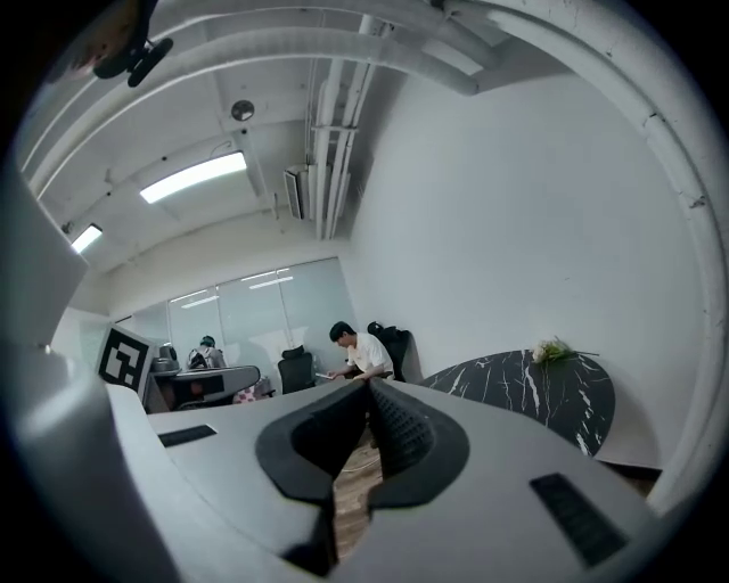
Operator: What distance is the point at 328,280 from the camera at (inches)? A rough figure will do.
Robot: 122 inches
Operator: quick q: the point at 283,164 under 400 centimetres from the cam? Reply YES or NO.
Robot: YES
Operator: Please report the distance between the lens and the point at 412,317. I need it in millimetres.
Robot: 1757 millimetres
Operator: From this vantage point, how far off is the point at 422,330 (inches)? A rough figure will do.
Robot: 65 inches
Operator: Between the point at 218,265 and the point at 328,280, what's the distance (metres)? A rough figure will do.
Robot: 2.14 metres
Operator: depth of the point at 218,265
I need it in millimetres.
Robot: 2596 millimetres
